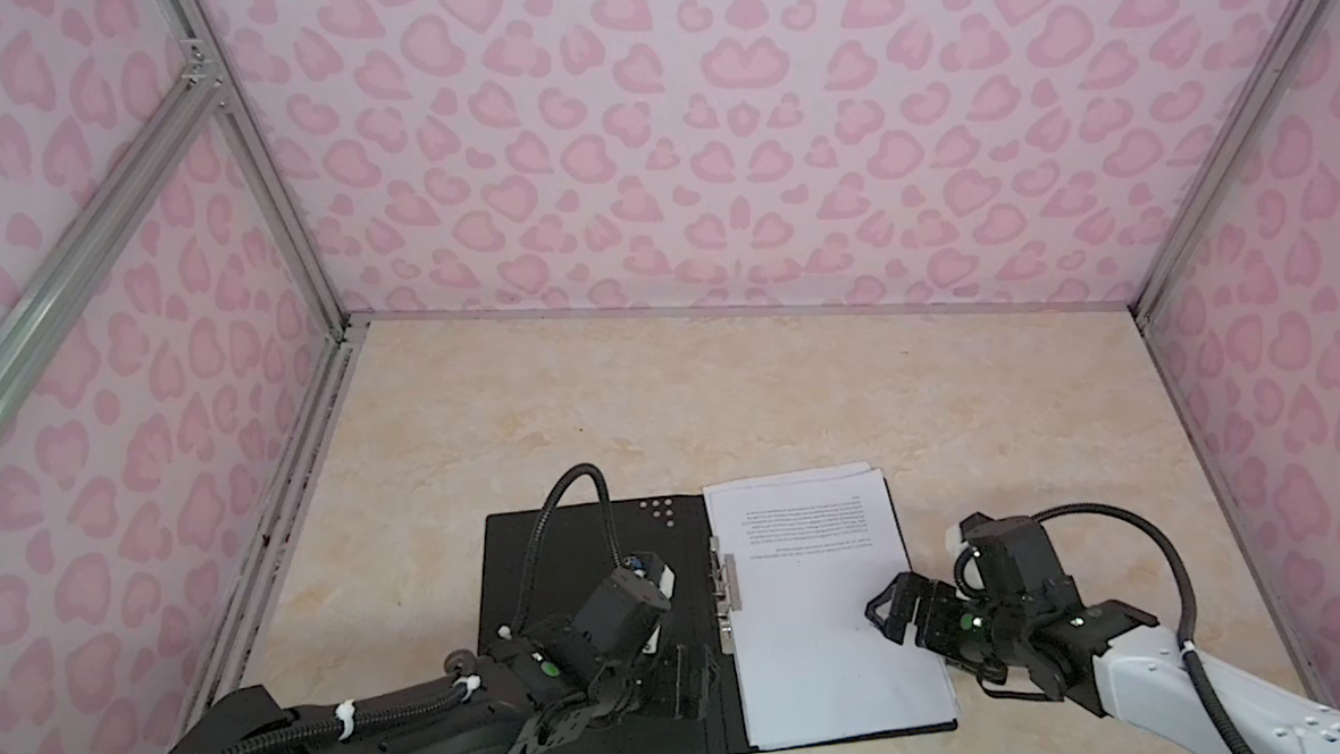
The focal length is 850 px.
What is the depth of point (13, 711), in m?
0.708
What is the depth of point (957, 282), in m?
1.237
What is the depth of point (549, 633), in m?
0.695
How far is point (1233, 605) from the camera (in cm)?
94.4
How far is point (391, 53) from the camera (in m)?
0.967
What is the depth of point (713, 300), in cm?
126.0
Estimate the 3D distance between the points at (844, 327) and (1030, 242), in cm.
28.1
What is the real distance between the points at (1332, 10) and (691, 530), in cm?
88.7
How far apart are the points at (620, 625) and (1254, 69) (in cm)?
94.5
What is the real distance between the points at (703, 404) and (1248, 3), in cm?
76.9
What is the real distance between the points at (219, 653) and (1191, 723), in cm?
96.2
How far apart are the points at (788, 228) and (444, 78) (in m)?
0.477
